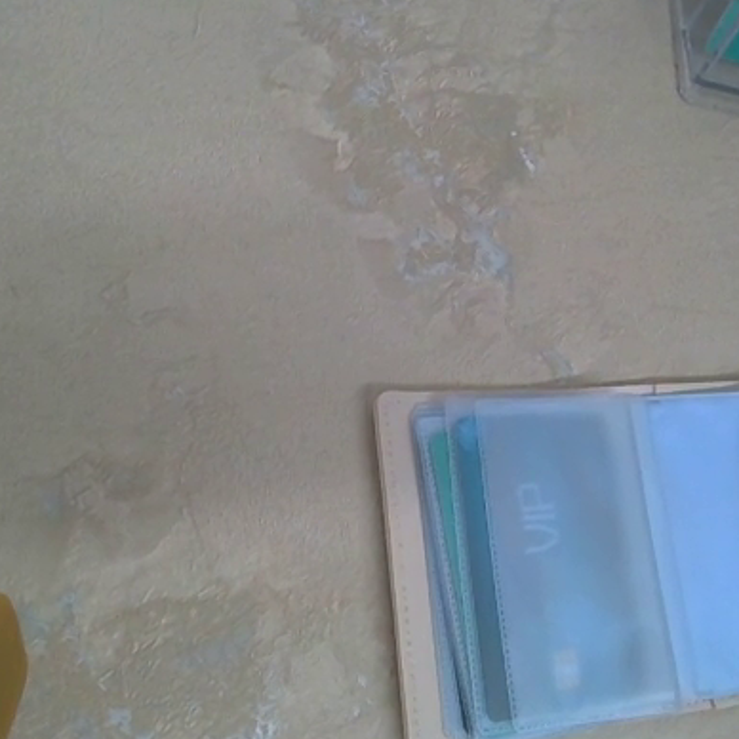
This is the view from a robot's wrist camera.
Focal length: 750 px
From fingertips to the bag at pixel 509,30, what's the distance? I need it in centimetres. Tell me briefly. I can't see the bag here.
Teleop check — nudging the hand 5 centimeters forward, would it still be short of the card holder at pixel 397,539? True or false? true
